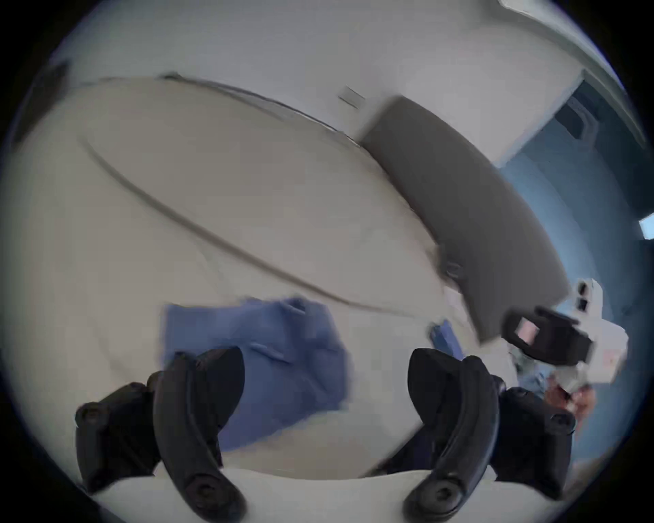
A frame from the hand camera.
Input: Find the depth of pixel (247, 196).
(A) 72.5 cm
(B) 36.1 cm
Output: (B)
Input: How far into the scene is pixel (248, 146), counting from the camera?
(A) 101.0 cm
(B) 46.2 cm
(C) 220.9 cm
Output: (B)
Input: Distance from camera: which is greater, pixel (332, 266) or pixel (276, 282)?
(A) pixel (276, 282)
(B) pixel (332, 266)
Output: (B)
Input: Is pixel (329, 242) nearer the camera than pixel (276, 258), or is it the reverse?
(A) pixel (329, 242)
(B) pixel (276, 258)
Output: (B)
